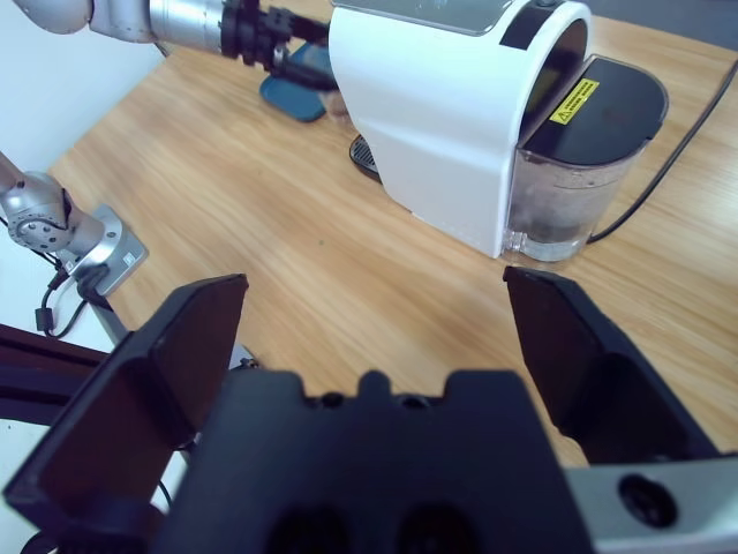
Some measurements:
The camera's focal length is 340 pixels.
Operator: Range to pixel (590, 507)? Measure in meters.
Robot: 0.043 meters
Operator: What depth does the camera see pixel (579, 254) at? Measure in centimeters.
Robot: 37.0 centimeters
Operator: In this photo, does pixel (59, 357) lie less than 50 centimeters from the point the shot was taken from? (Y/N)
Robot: Y
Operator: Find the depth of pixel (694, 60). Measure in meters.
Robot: 0.422 meters
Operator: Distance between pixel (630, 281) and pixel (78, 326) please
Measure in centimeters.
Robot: 75.2 centimeters
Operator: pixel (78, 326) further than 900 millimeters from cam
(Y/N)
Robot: N
